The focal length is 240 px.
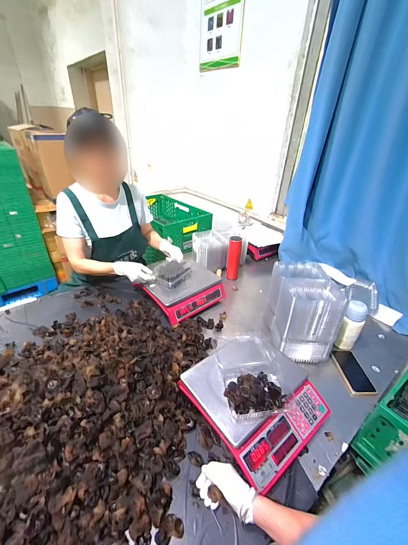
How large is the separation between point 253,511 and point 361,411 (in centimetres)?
46.6

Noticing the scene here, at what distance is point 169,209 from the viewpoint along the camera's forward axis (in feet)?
6.743

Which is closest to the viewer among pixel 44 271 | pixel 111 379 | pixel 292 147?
pixel 111 379

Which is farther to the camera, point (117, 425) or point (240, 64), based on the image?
point (240, 64)

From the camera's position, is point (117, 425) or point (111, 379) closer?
point (117, 425)

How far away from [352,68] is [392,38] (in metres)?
0.150

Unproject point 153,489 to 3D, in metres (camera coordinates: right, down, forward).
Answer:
(-0.112, 0.482, 0.542)

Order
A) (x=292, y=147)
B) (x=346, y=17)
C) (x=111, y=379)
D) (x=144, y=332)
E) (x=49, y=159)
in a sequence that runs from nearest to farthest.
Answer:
1. (x=111, y=379)
2. (x=144, y=332)
3. (x=346, y=17)
4. (x=292, y=147)
5. (x=49, y=159)

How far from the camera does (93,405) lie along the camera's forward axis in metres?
0.602

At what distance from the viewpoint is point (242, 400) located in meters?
0.599

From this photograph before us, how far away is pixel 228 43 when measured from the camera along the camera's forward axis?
1622 mm

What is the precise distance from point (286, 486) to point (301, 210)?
1116 mm

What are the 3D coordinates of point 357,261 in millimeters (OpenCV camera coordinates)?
(819, -60, 1302)

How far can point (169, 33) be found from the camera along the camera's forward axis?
5.793ft

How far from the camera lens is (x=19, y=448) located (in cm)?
53.1

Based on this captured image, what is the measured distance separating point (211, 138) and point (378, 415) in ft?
6.366

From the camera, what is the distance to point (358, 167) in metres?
1.230

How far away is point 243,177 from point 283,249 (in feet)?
2.433

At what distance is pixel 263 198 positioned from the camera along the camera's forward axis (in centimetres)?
178.2

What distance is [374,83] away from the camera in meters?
1.096

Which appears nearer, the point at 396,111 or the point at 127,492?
the point at 127,492

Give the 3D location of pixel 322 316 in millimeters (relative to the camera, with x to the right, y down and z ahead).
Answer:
(371, 138, 764)

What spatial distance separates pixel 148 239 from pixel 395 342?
3.929 ft
